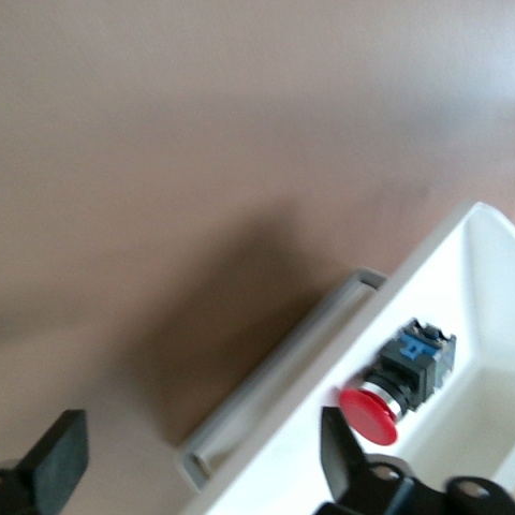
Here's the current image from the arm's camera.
the round red cap at (365, 410) distance along gripper axis:
11.7 cm
left/right shift for the round red cap at (365, 410):
Right 10.2 cm
